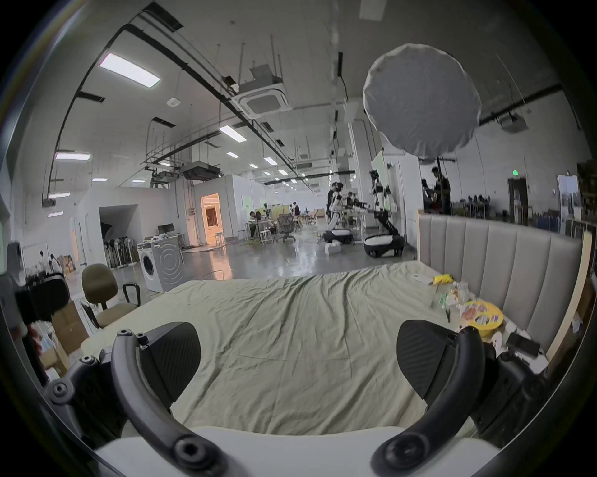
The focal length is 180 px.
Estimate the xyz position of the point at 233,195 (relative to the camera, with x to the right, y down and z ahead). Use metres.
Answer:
(-2.841, -1.855, 7.150)

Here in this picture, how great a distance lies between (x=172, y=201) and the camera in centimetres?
676.5

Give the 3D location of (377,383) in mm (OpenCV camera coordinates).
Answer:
(208, 385, 331)

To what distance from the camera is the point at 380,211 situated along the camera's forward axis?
2.70 m

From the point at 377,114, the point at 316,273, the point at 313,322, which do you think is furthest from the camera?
the point at 316,273

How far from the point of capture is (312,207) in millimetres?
7459

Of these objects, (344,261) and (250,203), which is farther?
(250,203)

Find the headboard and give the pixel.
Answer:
(484, 255)

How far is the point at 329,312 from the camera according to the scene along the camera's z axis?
0.74 m

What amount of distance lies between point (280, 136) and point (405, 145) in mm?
8114

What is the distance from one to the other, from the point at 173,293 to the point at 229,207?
6.72 meters

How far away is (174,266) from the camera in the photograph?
244.9 cm

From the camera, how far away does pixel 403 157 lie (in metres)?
2.71

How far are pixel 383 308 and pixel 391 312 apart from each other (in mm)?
47

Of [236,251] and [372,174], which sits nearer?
[372,174]

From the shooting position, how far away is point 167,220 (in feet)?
21.20

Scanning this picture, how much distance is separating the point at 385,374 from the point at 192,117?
26.033ft

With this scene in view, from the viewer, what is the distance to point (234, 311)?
0.83m
